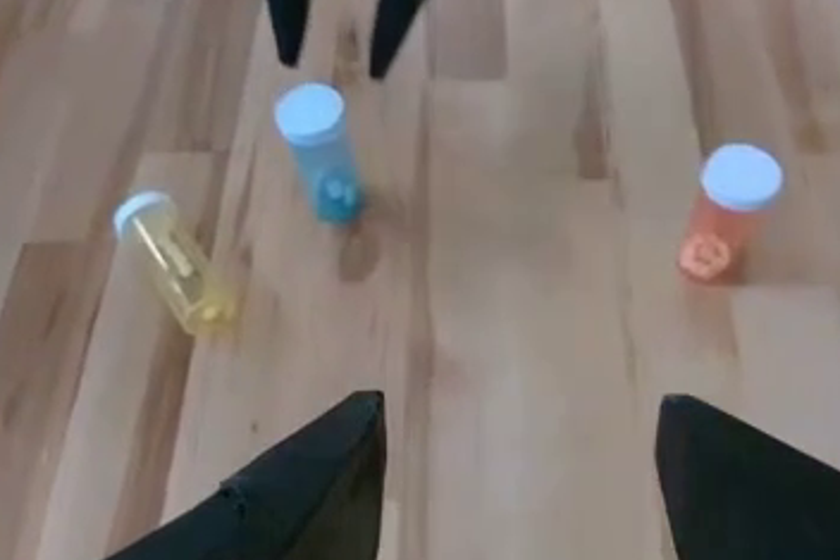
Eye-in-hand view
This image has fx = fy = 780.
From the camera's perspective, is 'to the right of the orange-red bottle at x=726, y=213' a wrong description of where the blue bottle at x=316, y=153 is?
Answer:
yes
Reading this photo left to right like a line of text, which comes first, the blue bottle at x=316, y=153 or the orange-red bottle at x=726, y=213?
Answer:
the blue bottle
